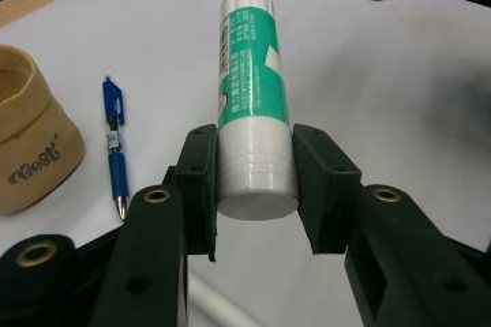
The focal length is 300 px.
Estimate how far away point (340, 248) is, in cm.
7.5
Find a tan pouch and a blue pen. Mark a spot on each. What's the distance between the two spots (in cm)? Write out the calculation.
Tan pouch: pixel (14, 153), depth ≈ 17.1 cm
Blue pen: pixel (112, 93), depth ≈ 25.8 cm
Gap in the image plane ≈ 6.0 cm
Depth gap = 25.8 − 17.1 = 8.7 cm
Straight-line distance = √(gap in the image plane² + depth gap²) = √(6.0² + 8.7²) = 10.6 cm
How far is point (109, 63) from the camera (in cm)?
29.7
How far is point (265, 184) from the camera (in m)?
0.076
